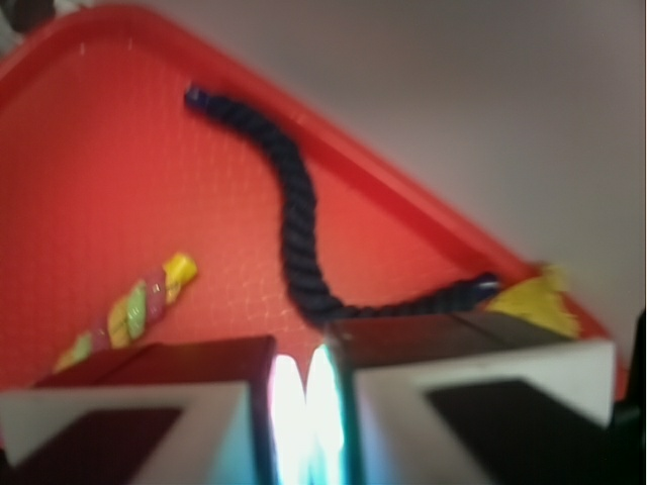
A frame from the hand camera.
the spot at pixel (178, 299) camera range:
15.2 cm
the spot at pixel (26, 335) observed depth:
13.9 cm
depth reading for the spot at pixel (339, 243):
16.9 cm
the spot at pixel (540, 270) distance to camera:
16.0 cm
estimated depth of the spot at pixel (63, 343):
14.1 cm
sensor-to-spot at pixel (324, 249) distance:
16.7 cm
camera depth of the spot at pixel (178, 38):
18.0 cm
